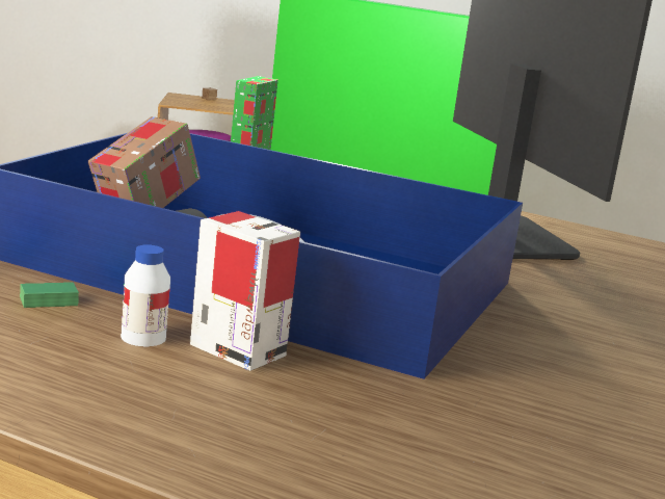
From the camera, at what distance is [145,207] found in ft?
4.04

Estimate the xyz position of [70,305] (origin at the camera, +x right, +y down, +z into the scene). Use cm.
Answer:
(-30.9, 6.5, 121.9)

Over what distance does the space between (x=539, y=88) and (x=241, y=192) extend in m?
0.49

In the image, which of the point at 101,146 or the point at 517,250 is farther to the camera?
the point at 517,250

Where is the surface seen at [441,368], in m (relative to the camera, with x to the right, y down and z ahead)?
(0.122, 0.134, 1.181)

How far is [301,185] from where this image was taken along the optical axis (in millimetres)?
1588

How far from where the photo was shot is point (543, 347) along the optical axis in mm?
1281

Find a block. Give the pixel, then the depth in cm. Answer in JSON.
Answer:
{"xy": [49, 294], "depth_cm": 120.4}

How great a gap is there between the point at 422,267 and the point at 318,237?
177 mm

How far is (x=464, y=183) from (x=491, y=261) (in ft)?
4.97

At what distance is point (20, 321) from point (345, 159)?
189.3 centimetres

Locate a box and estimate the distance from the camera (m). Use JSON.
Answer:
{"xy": [148, 163], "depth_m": 1.335}

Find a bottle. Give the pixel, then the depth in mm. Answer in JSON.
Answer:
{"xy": [145, 298], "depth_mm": 1120}

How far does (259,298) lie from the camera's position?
3.566ft

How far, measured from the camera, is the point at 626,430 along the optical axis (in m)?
1.09

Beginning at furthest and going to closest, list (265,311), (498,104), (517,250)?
(498,104) > (517,250) > (265,311)

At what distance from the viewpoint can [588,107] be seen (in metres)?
1.50

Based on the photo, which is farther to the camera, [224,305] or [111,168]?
[111,168]

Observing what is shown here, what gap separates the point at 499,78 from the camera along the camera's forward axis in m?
1.76

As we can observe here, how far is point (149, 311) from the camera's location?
1125mm
